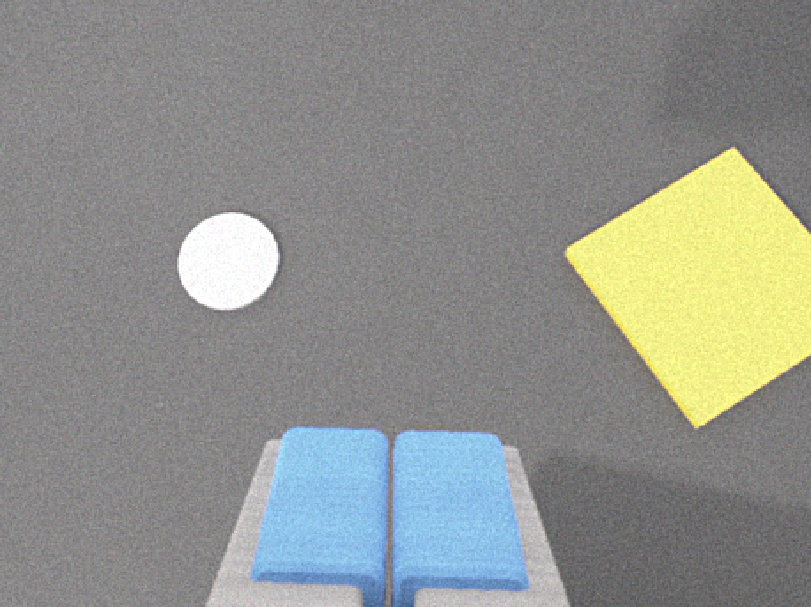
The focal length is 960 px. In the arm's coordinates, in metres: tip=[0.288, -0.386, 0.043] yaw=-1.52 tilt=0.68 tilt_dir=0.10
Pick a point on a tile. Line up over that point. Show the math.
Tile: at (718, 285)
Spot straight below the gripper: (412, 573)
Error right in the image ≈ 0.065 m
Error up in the image ≈ 0.060 m
Image right, in the arm's axes = (cos(yaw), sin(yaw)) = (cos(-1.52), sin(-1.52)) = (0.051, -0.999)
Image up, in the arm's axes = (-sin(yaw), cos(yaw)) = (0.999, 0.051)
Move = error right * image right + error up * image up = 0.065 * (0.051, -0.999) + 0.060 * (0.999, 0.051) = (0.063, -0.062) m
Target = tip + move = (0.288, -0.386) + (0.063, -0.062) = (0.351, -0.448) m
Distance to move = sqrt(0.063^2 + (-0.062)^2) = 0.088 m
Lined up already (within 0.02 m)? 0.088 >= 0.02, so no
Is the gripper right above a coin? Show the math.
Coin: at (229, 261)
Spot straight below the gripper: (412, 573)
Error right in the image ≈ -0.042 m
Error up in the image ≈ 0.066 m
Image right, in the arm's axes = (cos(yaw), sin(yaw)) = (cos(-1.52), sin(-1.52)) = (0.051, -0.999)
Image up, in the arm's axes = (-sin(yaw), cos(yaw)) = (0.999, 0.051)
Move = error right * image right + error up * image up = -0.042 * (0.051, -0.999) + 0.066 * (0.999, 0.051) = (0.064, 0.045) m
Target = tip + move = (0.288, -0.386) + (0.064, 0.045) = (0.352, -0.341) m
Distance to move = sqrt(0.064^2 + 0.045^2) = 0.078 m
Lined up (within 0.02 m)? 0.078 >= 0.02, so no
